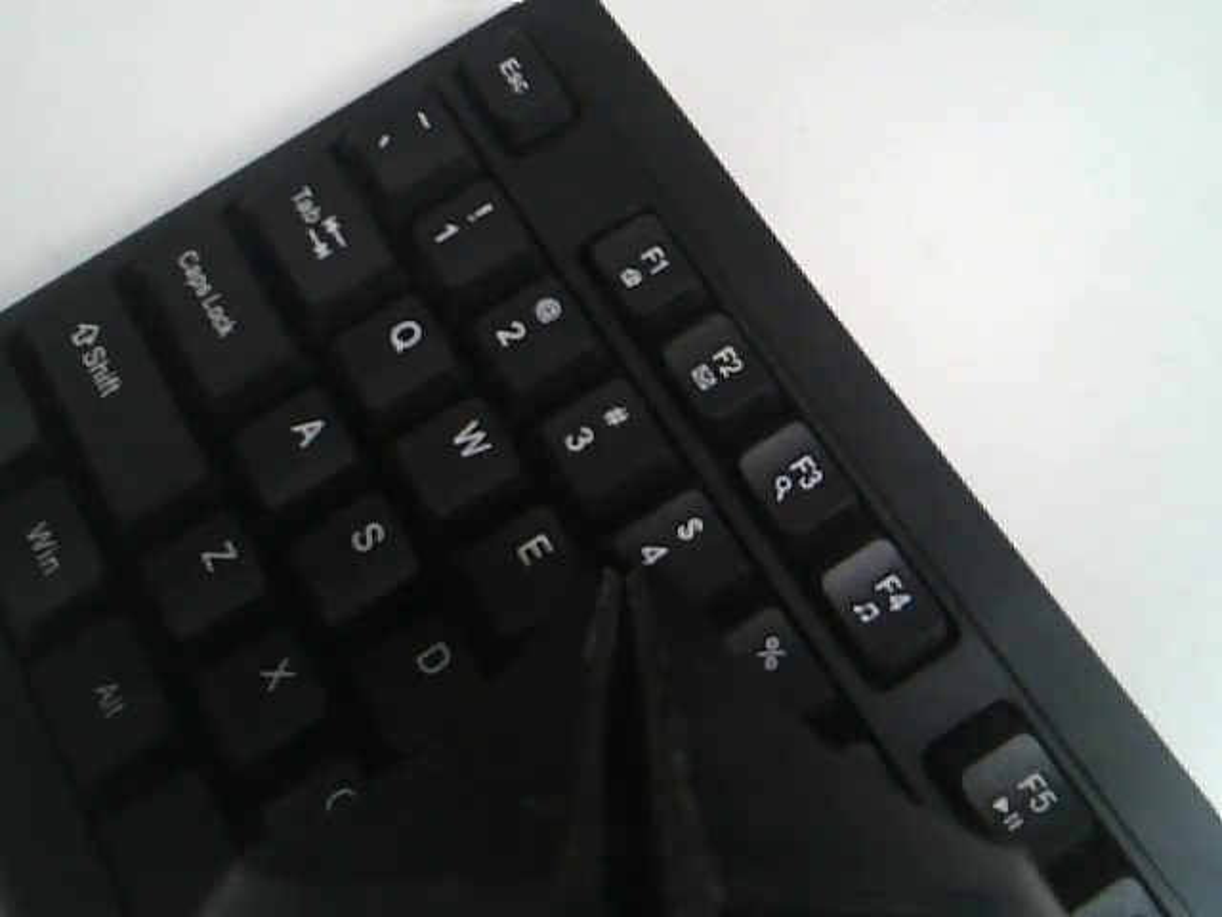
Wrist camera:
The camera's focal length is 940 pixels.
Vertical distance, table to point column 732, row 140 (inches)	0.0
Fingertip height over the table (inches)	0.8
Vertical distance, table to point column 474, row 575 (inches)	0.6
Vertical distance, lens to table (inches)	5.7
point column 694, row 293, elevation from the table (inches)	0.6
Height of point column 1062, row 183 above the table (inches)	0.0
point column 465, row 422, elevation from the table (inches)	0.6
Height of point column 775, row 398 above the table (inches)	0.6
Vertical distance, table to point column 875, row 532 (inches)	0.6
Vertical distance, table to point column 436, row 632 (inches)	0.6
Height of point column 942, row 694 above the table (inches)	0.6
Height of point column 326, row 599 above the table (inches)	0.6
